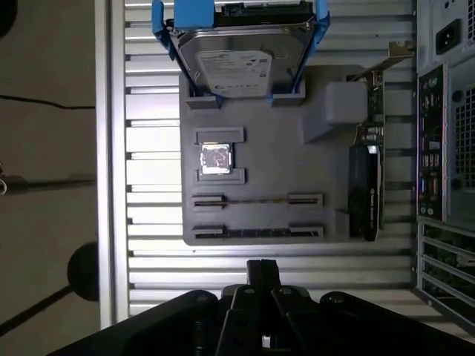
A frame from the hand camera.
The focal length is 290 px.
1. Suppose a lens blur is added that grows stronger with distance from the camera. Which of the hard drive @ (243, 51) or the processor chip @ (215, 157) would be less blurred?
the hard drive
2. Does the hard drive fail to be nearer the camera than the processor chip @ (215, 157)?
no
